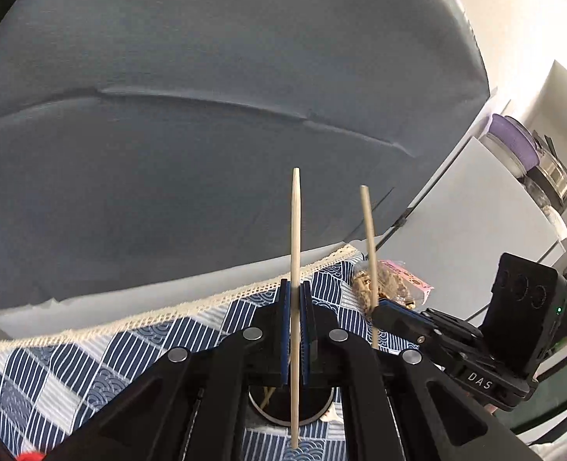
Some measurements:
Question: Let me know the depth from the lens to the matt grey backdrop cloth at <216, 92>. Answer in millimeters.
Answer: The matt grey backdrop cloth at <216, 92> sits about 176 mm away.

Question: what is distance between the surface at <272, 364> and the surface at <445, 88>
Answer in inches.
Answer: It comes to 19.4 in.

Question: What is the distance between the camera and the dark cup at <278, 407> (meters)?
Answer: 0.177 m or so.

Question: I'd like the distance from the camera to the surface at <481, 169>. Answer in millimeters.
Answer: The depth is 557 mm.

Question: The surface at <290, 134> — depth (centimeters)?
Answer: The camera is 25.7 cm from the surface at <290, 134>.

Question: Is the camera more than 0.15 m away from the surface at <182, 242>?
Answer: yep

